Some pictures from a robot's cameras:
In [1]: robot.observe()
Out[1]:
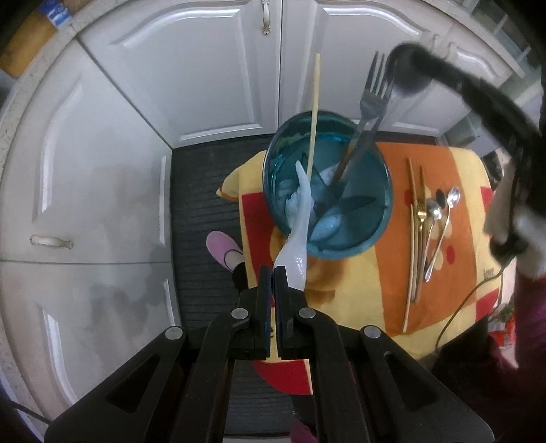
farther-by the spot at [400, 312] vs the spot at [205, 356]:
21 centimetres.
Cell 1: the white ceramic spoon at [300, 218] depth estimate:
16 centimetres.
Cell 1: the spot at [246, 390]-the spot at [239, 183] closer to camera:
The spot at [239, 183].
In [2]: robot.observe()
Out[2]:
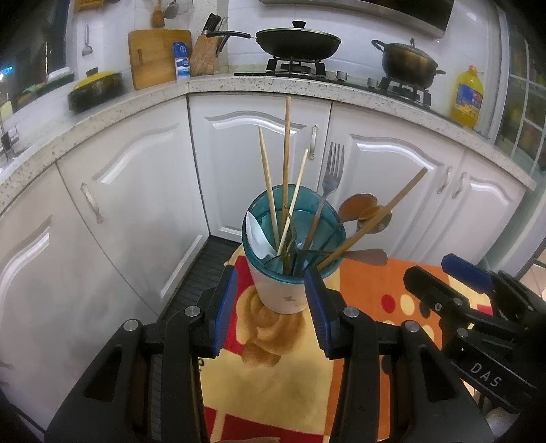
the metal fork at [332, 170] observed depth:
25 centimetres.
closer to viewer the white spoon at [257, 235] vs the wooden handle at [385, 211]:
The wooden handle.
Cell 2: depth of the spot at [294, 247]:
26 centimetres.
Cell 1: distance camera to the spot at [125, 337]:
37 centimetres.
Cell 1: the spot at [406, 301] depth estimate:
26 centimetres.
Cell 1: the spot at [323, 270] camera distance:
28 centimetres.
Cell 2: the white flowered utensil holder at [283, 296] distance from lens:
23 centimetres.
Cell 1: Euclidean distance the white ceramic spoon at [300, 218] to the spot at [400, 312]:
25 centimetres.
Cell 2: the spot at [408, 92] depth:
56 centimetres.
